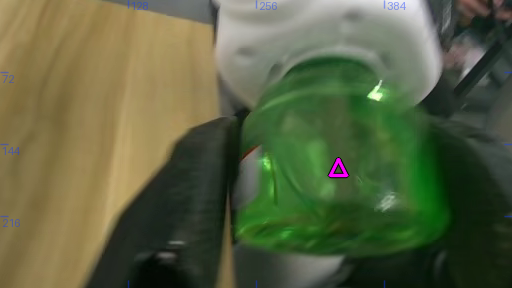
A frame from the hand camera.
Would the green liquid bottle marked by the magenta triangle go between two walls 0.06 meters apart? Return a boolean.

True

